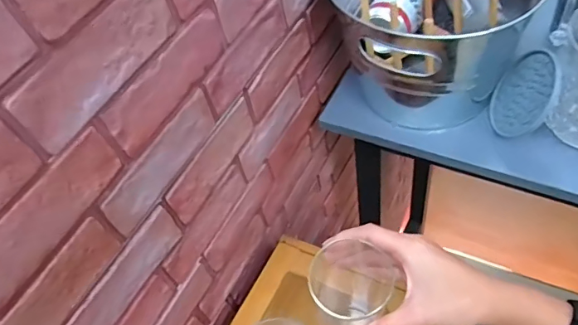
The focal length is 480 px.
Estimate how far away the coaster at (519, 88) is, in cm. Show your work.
Endpoints: (550, 50), (500, 137)
True size ~ 10.8 cm
Apparent size = sqrt((550 - 500)**2 + (137 - 50)**2) = 100 px
Depth = focal length * true size / apparent size = 480 * 10.8 / 100 = 51.8 cm
